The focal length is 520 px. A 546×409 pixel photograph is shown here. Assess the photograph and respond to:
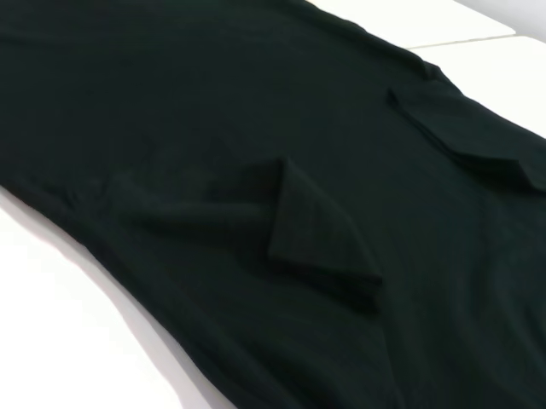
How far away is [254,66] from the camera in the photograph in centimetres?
50.7

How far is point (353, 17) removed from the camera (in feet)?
2.350

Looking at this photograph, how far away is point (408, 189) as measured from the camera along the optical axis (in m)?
0.395

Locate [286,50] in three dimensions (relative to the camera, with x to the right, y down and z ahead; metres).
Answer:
(0.020, -0.167, 0.556)

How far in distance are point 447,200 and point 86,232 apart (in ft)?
0.856

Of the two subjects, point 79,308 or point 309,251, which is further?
point 309,251

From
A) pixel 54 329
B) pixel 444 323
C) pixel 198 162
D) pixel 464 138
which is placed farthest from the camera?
pixel 464 138

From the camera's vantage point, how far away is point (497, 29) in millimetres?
856

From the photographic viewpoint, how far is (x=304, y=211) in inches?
12.86

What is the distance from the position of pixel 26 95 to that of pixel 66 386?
240 millimetres

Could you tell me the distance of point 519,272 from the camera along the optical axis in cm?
34.4

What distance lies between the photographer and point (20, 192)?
295 millimetres

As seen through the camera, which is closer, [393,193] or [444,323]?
[444,323]

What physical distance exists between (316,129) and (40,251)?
0.806 feet

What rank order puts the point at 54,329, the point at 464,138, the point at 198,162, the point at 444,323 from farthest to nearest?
the point at 464,138, the point at 198,162, the point at 444,323, the point at 54,329

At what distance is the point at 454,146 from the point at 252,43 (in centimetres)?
23.3

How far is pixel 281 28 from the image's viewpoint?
0.603m

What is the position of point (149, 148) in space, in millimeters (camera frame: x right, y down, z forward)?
(-80, -40, 357)

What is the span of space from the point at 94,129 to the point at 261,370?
0.692ft

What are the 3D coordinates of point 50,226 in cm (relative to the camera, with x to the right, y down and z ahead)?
(-11.7, 1.0, 28.3)

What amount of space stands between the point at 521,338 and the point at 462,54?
50.5 centimetres

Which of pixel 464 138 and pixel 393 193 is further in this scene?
pixel 464 138

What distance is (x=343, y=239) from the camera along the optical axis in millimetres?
316
